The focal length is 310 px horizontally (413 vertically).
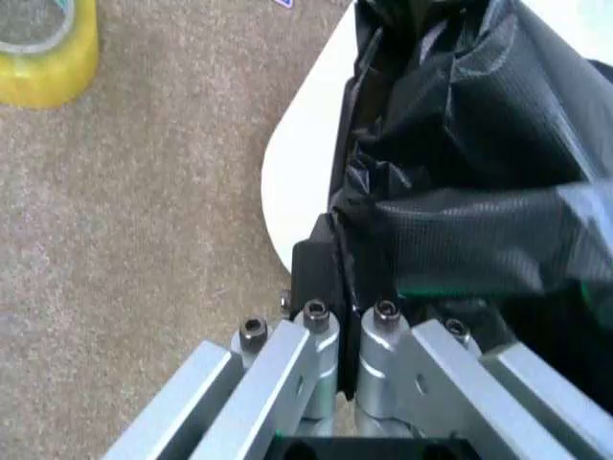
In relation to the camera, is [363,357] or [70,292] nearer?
[363,357]

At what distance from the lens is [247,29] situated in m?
0.41

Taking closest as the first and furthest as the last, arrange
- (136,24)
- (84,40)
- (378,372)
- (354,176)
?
(378,372) → (354,176) → (84,40) → (136,24)

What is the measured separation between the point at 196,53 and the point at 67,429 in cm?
32.3

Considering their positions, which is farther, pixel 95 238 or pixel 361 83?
pixel 95 238

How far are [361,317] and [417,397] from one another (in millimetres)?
22

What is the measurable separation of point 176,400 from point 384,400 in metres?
0.06

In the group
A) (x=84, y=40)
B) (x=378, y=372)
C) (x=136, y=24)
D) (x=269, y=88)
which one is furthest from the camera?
(x=269, y=88)

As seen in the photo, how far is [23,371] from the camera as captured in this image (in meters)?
0.26

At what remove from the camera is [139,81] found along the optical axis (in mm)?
334

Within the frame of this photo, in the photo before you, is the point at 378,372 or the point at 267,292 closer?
the point at 378,372

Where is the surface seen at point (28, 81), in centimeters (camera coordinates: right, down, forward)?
(-23.9, -9.9, 25.9)

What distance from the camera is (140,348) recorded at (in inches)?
11.96

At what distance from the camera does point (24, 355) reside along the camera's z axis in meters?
0.26

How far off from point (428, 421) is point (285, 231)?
28.0 centimetres

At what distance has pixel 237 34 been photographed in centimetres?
40.3

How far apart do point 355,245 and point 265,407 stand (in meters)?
0.06

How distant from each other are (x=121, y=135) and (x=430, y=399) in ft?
1.15

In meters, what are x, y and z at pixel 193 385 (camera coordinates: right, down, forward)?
(-0.026, 0.026, 0.070)

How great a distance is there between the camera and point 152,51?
345 millimetres

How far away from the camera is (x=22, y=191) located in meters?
0.27

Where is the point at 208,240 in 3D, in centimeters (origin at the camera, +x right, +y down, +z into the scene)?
(-11.2, 0.5, 35.1)

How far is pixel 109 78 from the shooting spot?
319mm
